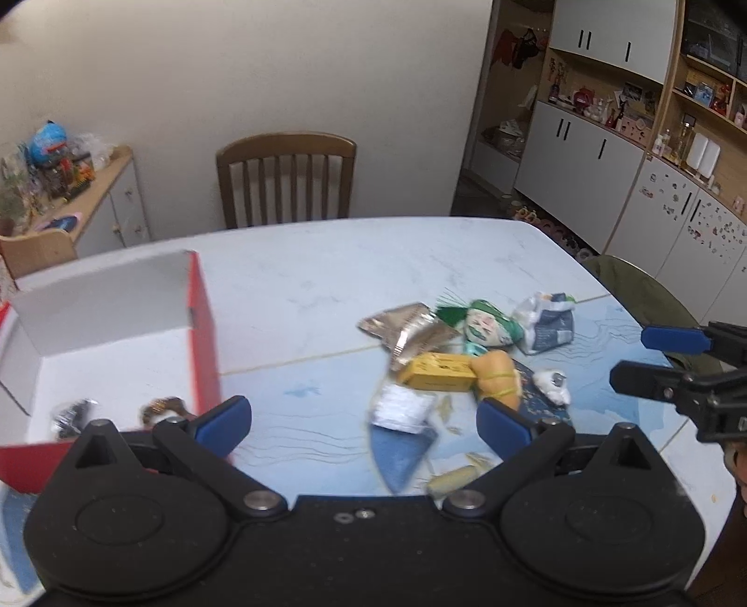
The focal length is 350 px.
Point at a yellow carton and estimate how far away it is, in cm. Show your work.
Position in the image: (432, 370)
Edges: (403, 369), (474, 374)
Size in pixels = sqrt((474 - 403)**2 + (374 - 369)**2) = 71 px
Physical size ~ 7.8 cm
Distance from the camera = focal length * physical size / size in pixels = 350 * 7.8 / 71 = 38.5 cm
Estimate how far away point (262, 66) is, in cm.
85.1
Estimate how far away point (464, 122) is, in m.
1.233
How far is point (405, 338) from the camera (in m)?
0.379
